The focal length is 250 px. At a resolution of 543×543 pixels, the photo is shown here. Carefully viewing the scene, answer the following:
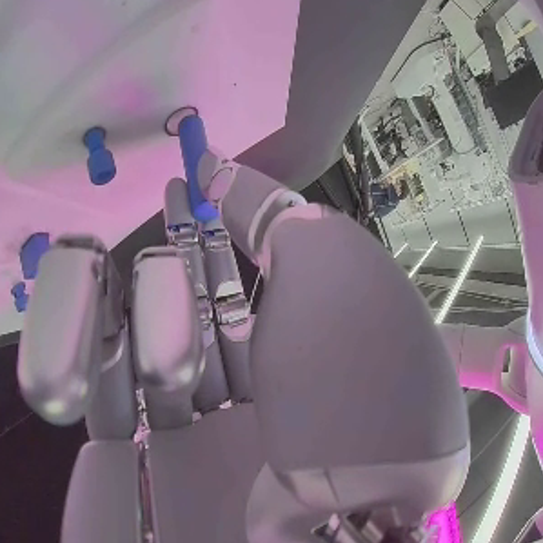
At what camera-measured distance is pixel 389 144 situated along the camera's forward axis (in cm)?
295.3

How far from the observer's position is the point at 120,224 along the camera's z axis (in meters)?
0.198

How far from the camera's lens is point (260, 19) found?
0.331 feet

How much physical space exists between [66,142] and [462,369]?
0.532 m

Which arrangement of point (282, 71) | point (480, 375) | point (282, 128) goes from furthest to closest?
point (480, 375) → point (282, 128) → point (282, 71)

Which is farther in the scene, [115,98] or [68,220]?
[68,220]

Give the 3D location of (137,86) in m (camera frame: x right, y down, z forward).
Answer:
(-0.063, -0.068, 0.091)

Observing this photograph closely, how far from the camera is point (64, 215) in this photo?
4.93 inches

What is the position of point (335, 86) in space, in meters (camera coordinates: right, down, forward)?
(0.067, -0.155, 0.223)

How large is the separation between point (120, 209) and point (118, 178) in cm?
4.3

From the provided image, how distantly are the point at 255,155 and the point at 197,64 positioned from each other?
164 mm

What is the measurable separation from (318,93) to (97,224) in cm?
22.6

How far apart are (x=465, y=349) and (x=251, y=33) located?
0.470 meters

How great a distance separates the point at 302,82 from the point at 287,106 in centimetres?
2.6

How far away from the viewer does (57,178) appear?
0.098 metres

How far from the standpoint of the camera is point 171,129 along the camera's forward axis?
130 millimetres

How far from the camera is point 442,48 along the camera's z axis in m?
1.552

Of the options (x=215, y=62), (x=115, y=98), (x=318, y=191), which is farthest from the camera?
(x=318, y=191)

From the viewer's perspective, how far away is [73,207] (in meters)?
0.127

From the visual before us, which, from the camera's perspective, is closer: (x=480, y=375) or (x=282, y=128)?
(x=282, y=128)

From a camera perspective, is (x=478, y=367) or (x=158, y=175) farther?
(x=478, y=367)

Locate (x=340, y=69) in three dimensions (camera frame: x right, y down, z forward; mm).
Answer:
(66, -153, 197)

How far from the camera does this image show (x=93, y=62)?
6.5 cm
